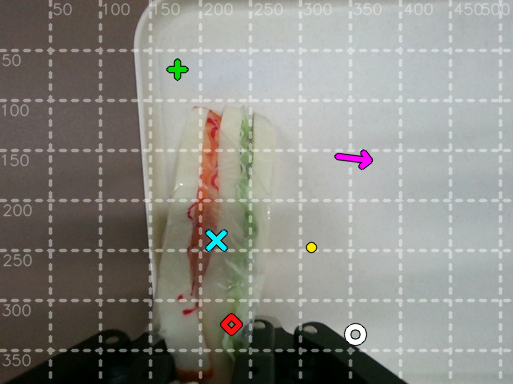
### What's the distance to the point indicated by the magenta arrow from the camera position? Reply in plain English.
19.4 centimetres.

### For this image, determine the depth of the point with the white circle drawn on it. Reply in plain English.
It's 20.8 centimetres away.

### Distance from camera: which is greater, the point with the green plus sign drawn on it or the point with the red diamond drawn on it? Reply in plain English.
The point with the green plus sign drawn on it is more distant.

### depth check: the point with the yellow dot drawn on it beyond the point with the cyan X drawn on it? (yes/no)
yes

